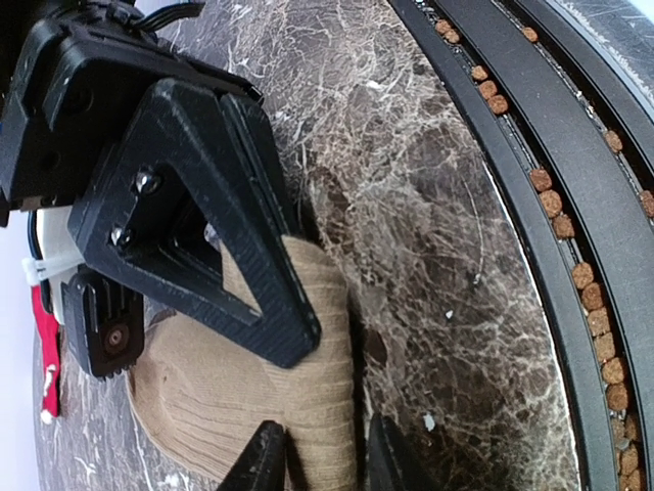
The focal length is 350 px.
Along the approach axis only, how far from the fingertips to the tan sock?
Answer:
4.6 centimeters forward.
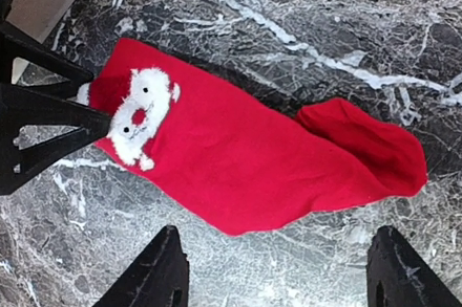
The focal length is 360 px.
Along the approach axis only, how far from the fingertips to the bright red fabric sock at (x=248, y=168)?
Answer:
8.6 centimeters forward.
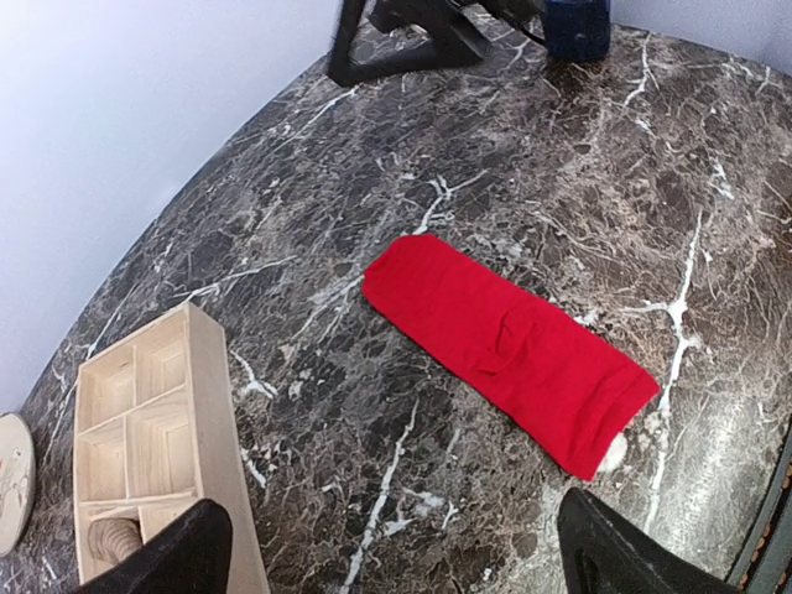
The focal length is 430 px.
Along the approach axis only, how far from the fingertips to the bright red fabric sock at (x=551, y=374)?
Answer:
15.1 centimeters forward.
